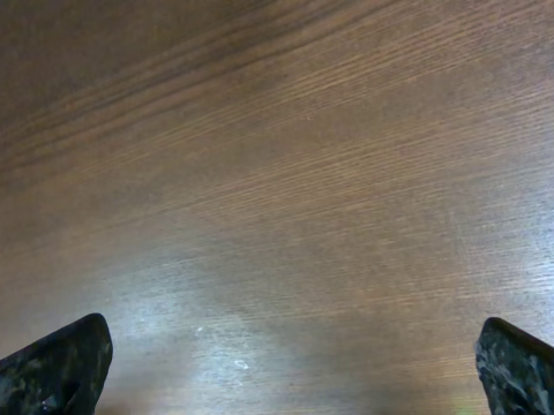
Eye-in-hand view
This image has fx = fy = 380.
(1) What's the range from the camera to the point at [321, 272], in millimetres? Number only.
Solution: 267
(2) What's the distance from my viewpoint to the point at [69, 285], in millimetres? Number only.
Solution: 364
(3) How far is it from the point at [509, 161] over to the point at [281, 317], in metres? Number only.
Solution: 0.191
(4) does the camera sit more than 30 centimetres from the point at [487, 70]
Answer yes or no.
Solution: no
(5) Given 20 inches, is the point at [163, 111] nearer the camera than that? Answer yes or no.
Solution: yes
